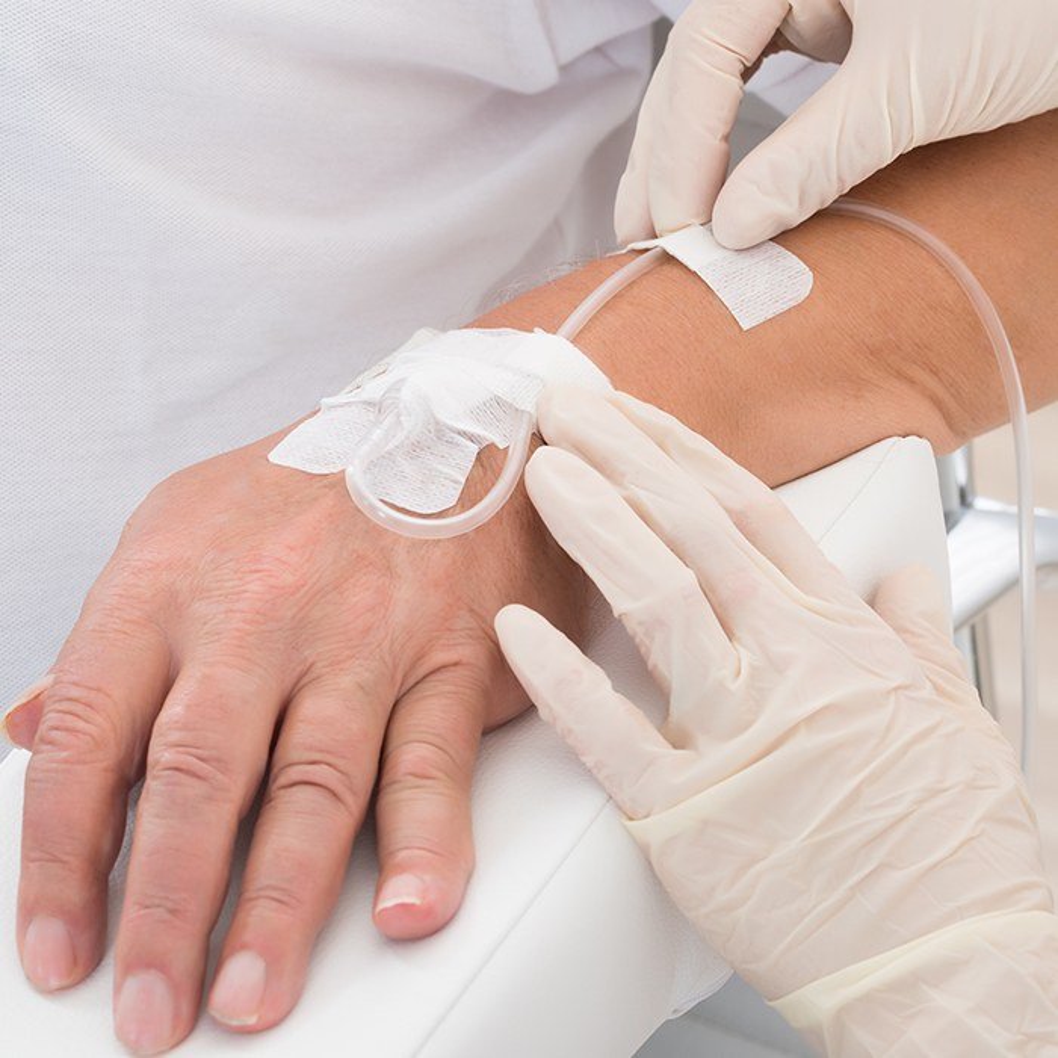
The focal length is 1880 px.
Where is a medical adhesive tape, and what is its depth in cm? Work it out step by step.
Pixel: (739, 272)
Opposite edges: (634, 242), (804, 298)
Size in the image = √((804 − 634)² + (298 − 242)²) = 179 px
Real size ≈ 4.3 cm
Depth = focal length × real size ÷ size in the image = 1880 × 4.3 ÷ 179 = 45.2 cm
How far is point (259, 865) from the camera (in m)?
0.333
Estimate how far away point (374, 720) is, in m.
0.359
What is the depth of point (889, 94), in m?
0.432
